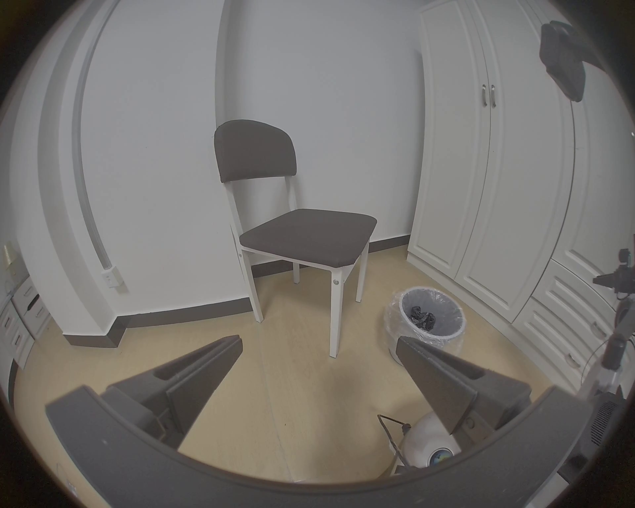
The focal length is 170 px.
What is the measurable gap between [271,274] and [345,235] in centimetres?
72.2

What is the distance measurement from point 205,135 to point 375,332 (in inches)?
39.15

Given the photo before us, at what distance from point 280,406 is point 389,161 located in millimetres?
1380

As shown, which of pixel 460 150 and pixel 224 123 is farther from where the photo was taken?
pixel 460 150

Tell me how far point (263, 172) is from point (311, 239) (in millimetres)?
317

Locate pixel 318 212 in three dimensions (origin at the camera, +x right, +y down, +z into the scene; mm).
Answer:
(6, -177, 697)

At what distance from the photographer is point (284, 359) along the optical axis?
1.918 ft

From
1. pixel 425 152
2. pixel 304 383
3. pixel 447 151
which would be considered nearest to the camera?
pixel 304 383

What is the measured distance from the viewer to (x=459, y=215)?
71.6cm

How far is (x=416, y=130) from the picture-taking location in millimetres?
940

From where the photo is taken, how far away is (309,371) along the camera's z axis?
1.784ft

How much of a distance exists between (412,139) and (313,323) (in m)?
1.35

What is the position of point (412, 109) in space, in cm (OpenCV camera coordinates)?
(65.8, -100.6, 85.5)

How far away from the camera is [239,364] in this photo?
1.817 feet

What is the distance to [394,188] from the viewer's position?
3.617 ft

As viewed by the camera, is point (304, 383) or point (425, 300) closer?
point (304, 383)

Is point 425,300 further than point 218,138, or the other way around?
point 425,300

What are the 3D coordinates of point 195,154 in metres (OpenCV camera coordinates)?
(-0.410, -0.336, 0.447)

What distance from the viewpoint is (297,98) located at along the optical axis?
2.189 ft

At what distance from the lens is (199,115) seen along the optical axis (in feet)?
1.27

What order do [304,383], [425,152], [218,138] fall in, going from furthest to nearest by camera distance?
[425,152] > [304,383] > [218,138]

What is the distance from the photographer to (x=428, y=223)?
0.93 metres

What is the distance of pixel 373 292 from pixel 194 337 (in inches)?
36.80
